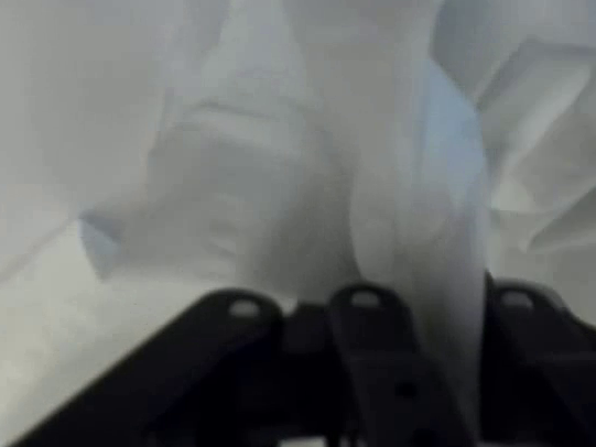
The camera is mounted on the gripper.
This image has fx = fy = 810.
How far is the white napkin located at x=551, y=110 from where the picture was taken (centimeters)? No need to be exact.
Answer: Maybe 15 cm.
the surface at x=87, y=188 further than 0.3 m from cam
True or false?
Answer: false
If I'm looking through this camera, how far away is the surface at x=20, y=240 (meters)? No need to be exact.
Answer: I'd estimate 0.18 m.
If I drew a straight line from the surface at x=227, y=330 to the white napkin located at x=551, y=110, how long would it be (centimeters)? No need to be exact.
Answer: Straight line: 8 cm.
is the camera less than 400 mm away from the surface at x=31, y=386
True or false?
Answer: true
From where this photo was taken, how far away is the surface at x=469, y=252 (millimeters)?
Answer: 134 mm from the camera.
